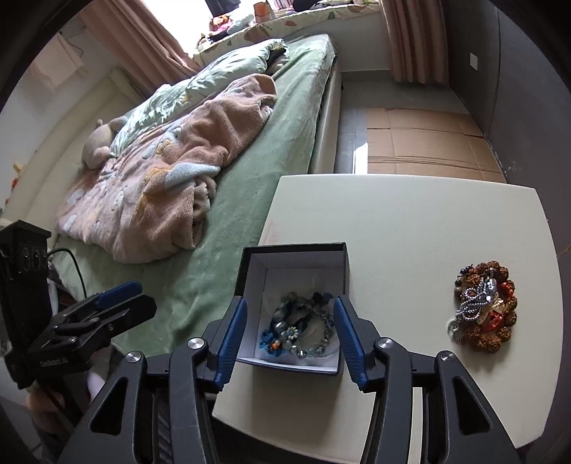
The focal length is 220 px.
How much distance lies between the spot at pixel (204,345) and the spot at pixel (368,71), point to point, in inches? Digits only.
70.8
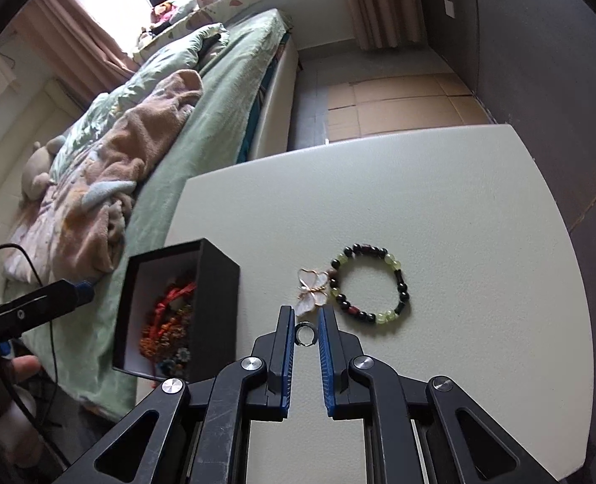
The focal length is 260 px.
How much distance lies between the spot at pixel (249,247) and the spot at pixel (396,231), point to point, in inches? Digits only.
5.5
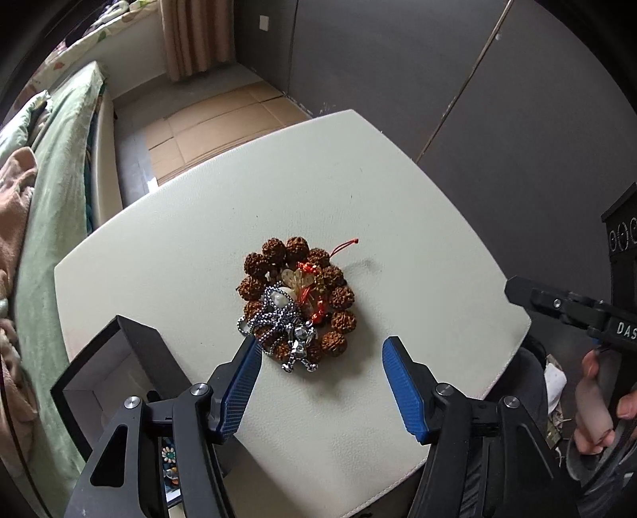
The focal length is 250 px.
How much distance lies between the spot at pixel (233,344) and the spot at pixel (174,295), point to point, in inches? Digits only.
2.6
